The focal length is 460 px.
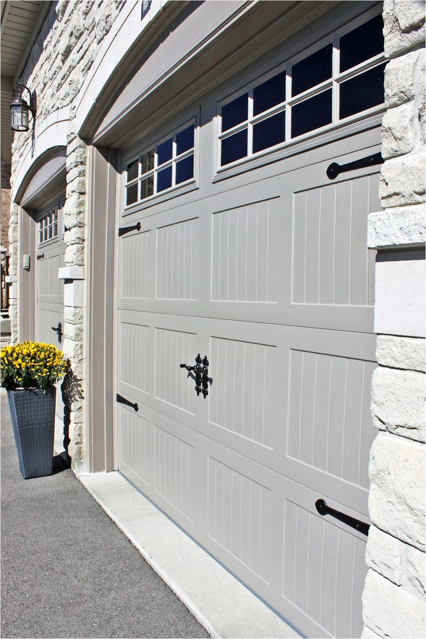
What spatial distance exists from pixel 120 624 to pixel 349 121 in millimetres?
2726

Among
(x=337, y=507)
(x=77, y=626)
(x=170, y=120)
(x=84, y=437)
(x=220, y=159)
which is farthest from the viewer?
(x=84, y=437)

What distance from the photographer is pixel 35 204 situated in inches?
294

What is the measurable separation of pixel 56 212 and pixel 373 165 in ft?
18.2

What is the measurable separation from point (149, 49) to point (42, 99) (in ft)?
10.6

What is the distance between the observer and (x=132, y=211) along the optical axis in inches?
165

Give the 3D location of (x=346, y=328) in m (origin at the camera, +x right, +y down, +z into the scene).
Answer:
(0.59, 0.04, 2.03)

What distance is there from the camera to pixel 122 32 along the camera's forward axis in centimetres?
350

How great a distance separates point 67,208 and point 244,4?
9.49ft

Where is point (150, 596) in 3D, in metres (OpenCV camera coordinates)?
(-0.36, 1.60, 2.67)

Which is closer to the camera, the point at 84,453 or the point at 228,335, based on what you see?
the point at 228,335

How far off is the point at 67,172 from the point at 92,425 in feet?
8.82

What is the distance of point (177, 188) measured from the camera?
3.42 m

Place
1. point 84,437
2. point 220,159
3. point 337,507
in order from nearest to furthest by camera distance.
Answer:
point 337,507, point 220,159, point 84,437

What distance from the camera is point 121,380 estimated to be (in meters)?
4.43

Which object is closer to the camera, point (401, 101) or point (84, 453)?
point (401, 101)

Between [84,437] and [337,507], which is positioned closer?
[337,507]

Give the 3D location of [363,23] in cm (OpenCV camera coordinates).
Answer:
(64, -125, 196)

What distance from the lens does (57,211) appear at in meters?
6.46

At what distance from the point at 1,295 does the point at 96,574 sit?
10705 mm

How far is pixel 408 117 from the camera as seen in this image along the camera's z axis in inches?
56.2

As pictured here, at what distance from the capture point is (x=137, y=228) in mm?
4055

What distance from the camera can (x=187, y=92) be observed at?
317 centimetres
